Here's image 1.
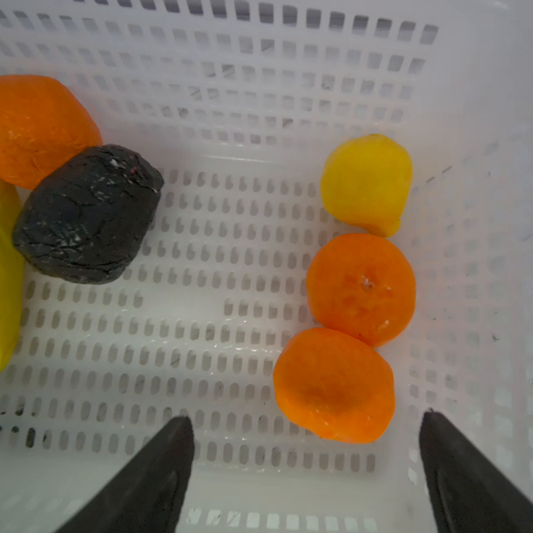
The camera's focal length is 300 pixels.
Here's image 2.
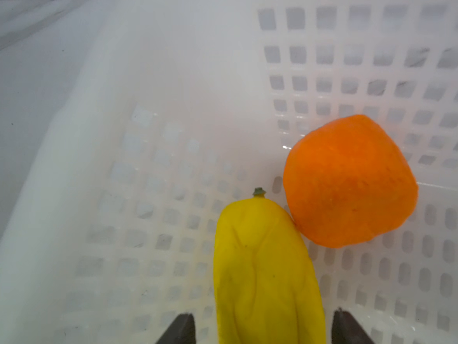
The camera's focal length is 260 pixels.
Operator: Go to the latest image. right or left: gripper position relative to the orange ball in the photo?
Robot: left
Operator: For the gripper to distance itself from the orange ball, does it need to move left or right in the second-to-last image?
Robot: left
